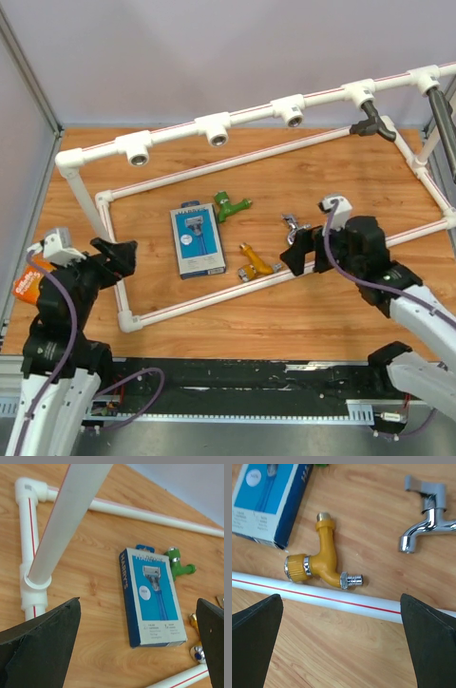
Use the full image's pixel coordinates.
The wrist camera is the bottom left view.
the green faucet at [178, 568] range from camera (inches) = 19.1
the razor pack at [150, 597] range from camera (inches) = 15.3
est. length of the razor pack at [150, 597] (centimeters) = 20.2
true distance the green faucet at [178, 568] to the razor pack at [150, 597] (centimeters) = 13.7
